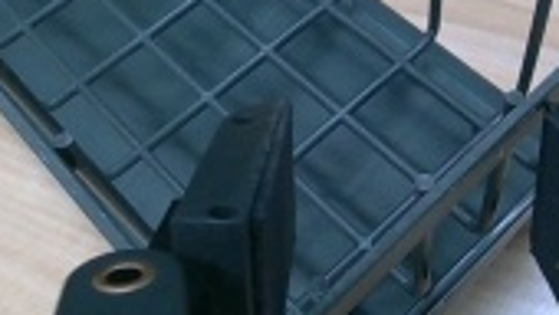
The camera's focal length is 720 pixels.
what depth is the point at column 87, row 283 at
Tell me briefly. Answer: Estimated at 2.8 inches.
For this image, determine the depth of the point at column 73, row 67. Tell me briefly. Answer: Depth: 9.1 inches.
the depth at the point at column 8, row 178? Answer in a sentence. Answer: It's about 9.0 inches away.
Need depth of the point at column 198, row 264 from the camera. Answer in a sentence. Answer: I'd say 3.0 inches.
what is distance of the point at column 514, row 254 to the camera
Tell me briefly. Answer: Estimated at 7.6 inches.
As seen in the photo, which lies farther from the camera: the point at column 205, row 21 or the point at column 458, row 287? Answer in a sentence. Answer: That would be the point at column 205, row 21.
